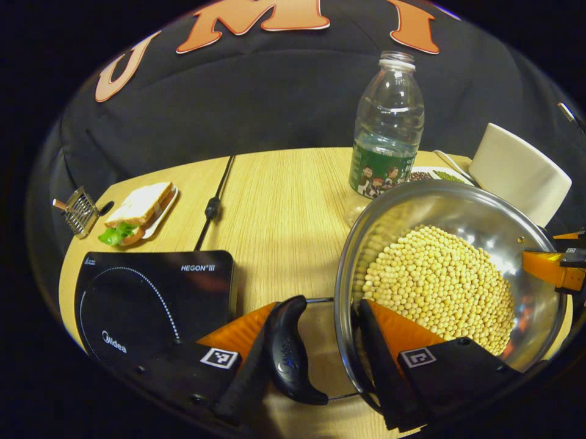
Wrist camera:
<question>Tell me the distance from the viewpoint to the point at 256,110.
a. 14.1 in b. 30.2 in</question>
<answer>a</answer>
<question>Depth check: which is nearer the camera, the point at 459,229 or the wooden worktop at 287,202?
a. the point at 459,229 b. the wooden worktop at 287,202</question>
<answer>a</answer>
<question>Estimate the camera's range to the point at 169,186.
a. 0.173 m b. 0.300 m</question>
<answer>b</answer>
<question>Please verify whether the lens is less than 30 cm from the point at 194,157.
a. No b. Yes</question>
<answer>a</answer>
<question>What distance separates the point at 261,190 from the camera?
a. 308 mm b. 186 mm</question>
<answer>a</answer>
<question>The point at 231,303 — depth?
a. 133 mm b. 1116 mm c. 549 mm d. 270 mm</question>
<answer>a</answer>
